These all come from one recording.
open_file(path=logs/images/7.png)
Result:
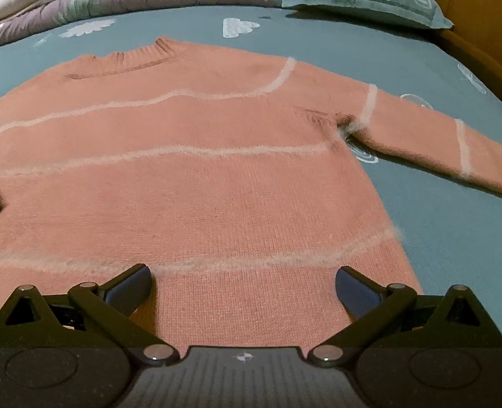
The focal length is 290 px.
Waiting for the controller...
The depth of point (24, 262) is 135 mm.
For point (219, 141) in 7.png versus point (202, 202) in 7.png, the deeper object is point (219, 141) in 7.png.
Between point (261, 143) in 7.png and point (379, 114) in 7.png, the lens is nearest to point (261, 143) in 7.png.
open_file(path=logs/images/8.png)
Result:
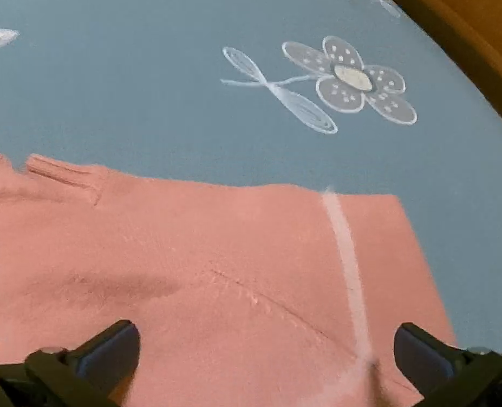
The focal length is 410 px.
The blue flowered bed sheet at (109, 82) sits 277 mm from the camera.
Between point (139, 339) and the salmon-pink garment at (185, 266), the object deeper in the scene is the salmon-pink garment at (185, 266).
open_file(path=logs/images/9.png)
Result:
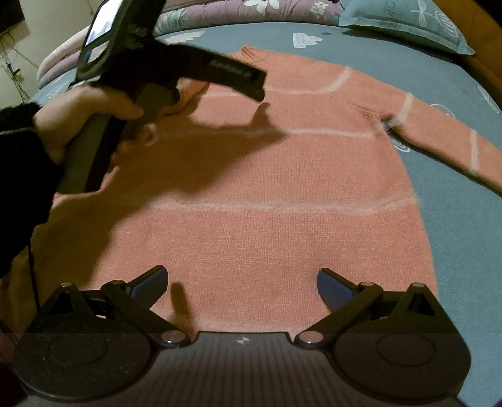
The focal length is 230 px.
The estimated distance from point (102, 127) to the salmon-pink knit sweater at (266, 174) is 140 mm.
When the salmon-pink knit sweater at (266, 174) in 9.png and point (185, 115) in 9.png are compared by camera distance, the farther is point (185, 115) in 9.png.
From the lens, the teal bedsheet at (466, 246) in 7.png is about 161 mm away.
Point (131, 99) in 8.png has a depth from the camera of 276 mm.
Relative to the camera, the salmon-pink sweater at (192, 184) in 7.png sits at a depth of 181 mm.
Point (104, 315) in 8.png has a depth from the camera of 138 mm.
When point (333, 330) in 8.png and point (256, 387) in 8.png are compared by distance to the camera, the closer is point (256, 387) in 8.png.
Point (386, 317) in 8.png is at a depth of 188 mm.
